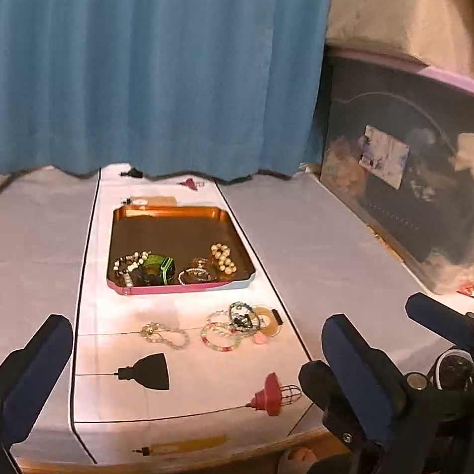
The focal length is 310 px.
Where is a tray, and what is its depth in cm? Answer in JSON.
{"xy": [183, 233], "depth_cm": 63.0}
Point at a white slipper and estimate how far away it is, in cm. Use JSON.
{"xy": [291, 471], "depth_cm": 57.2}
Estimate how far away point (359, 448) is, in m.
0.071
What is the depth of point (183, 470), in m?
0.591
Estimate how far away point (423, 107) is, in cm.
46.9
